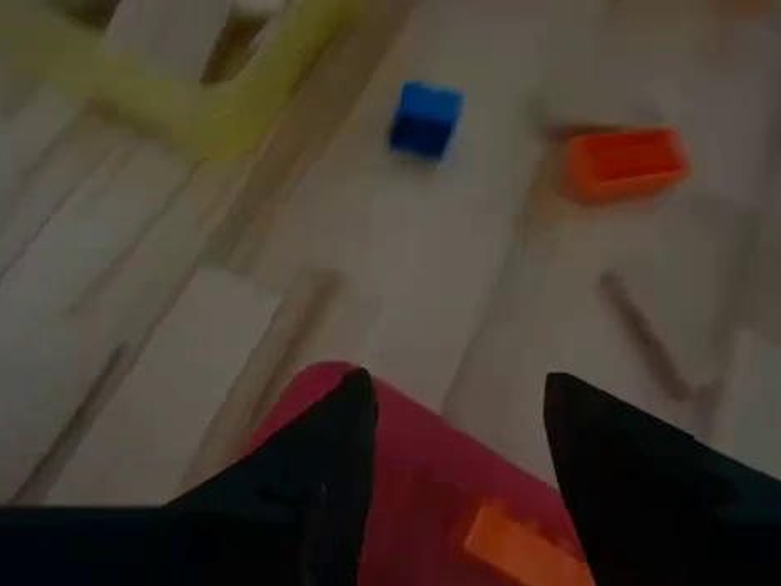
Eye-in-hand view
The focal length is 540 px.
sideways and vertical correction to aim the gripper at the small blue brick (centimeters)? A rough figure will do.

Left by 0 cm, up by 6 cm

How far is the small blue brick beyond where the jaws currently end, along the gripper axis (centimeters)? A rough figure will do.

20 cm

